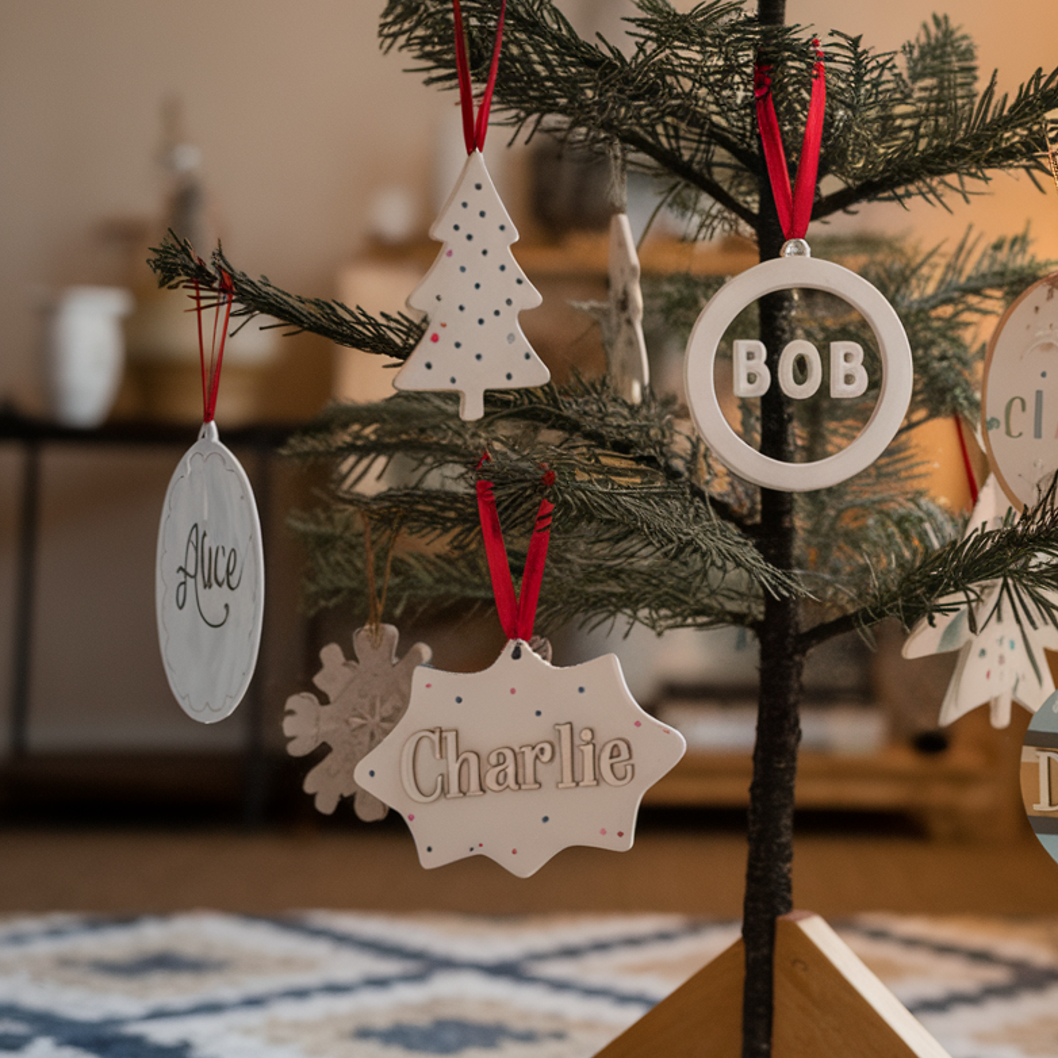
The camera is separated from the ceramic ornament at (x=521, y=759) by 66 centimetres.
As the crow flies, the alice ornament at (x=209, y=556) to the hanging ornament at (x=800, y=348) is 23 centimetres.
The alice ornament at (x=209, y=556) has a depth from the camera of 69 centimetres.
